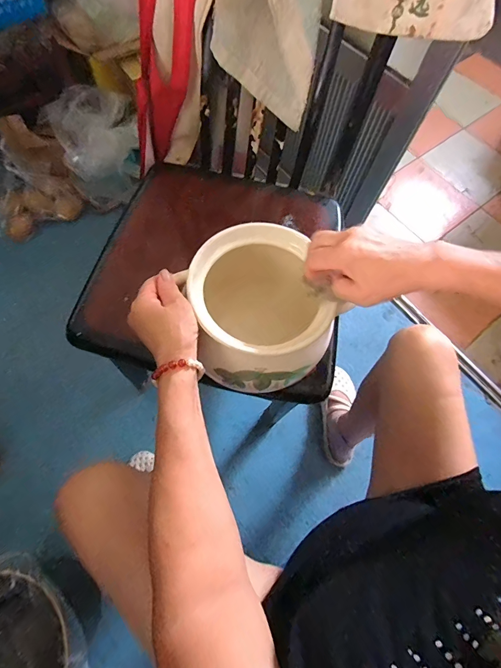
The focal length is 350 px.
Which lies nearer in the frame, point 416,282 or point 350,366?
point 416,282

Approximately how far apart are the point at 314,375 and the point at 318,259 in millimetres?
191

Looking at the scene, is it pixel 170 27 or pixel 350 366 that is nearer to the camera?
pixel 170 27

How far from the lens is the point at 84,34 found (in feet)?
2.933

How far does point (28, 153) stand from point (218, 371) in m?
0.985

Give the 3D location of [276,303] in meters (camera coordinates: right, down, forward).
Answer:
(0.039, -0.049, 0.539)

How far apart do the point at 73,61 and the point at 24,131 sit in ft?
0.791

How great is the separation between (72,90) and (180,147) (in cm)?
52.9

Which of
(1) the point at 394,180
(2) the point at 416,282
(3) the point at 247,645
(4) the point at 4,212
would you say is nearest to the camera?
(3) the point at 247,645

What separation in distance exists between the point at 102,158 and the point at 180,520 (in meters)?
0.985

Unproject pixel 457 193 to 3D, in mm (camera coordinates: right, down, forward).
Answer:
(835, -571, 1408)

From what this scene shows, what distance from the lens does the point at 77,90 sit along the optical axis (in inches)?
35.08

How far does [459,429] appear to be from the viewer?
0.524m

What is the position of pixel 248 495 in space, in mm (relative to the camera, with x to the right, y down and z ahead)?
(-7, 368, 861)

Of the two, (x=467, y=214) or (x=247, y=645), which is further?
(x=467, y=214)

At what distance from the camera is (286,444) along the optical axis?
35.92 inches

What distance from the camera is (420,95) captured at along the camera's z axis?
0.707 metres

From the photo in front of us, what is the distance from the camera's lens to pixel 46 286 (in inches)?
42.57

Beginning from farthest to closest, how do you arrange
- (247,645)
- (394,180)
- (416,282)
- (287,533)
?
(394,180) > (287,533) > (416,282) > (247,645)

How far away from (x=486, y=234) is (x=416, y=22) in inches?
48.31

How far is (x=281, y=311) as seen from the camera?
0.538 metres

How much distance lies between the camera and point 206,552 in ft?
0.952

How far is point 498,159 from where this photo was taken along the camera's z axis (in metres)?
1.442
